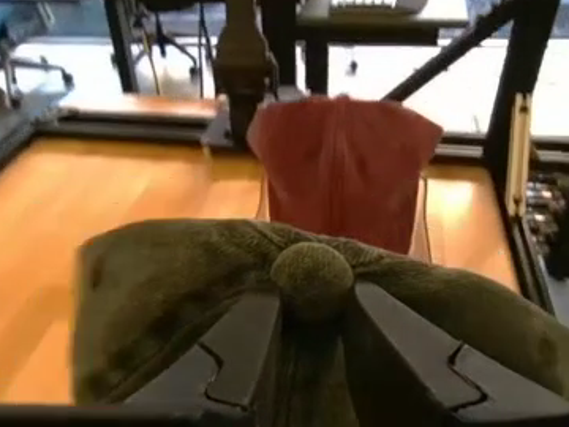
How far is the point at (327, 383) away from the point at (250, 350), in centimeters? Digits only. 4.3
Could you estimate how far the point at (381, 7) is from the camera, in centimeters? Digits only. 109.4
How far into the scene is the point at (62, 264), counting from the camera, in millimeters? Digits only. 597
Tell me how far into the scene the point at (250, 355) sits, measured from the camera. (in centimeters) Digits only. 7.2
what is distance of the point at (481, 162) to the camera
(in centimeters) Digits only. 74.8
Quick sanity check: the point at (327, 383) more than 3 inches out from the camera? Yep
